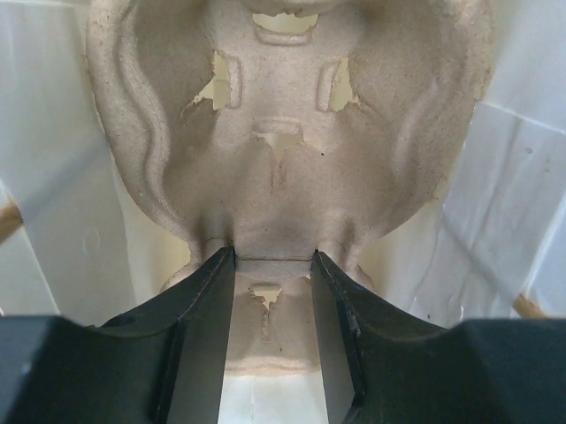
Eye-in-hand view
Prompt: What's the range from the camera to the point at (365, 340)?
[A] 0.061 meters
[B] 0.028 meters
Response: [A] 0.061 meters

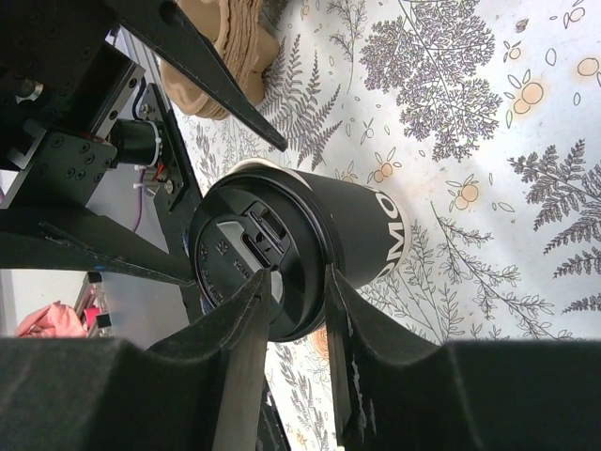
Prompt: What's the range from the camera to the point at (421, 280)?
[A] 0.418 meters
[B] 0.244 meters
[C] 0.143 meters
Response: [B] 0.244 meters

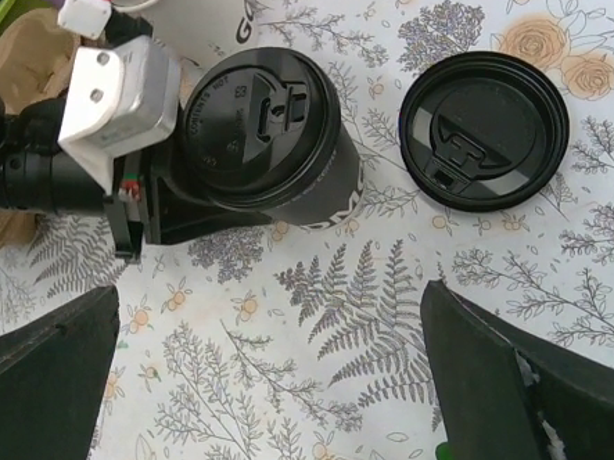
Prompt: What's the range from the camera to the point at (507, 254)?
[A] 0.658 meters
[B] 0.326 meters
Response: [B] 0.326 meters

